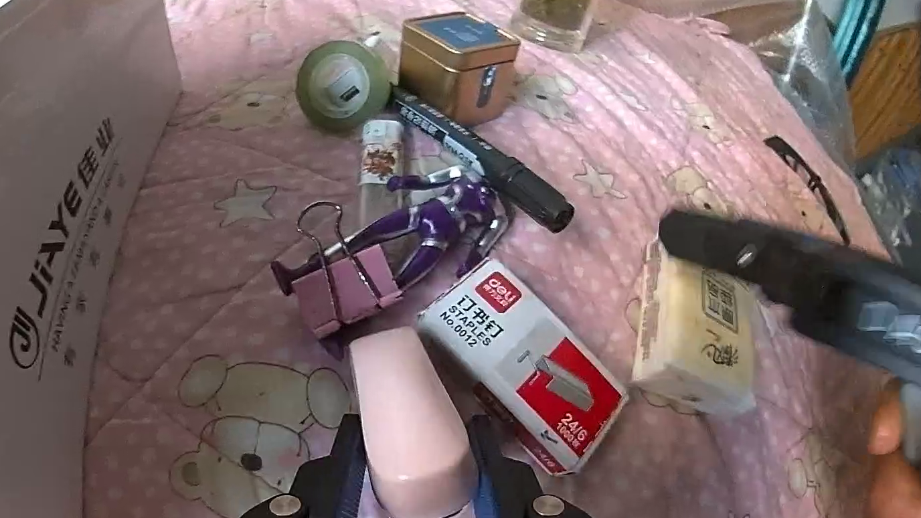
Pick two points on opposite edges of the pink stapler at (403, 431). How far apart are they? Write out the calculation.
True span ≈ 2.5 cm
Endpoints: (364, 442), (460, 416)
Apparent span = sqrt((460 - 364)^2 + (442 - 416)^2) = 99 px
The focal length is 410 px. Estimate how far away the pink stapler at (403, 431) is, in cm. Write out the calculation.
Distance from the camera = focal length * true span / apparent span = 410 * 2.5 / 99 = 10.4 cm
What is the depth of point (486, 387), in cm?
12.4
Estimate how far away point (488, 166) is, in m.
0.17
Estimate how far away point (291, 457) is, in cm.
11.9
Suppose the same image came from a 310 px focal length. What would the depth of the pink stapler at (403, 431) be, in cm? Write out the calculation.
Distance from the camera = focal length * true span / apparent span = 310 * 2.5 / 99 = 7.8 cm
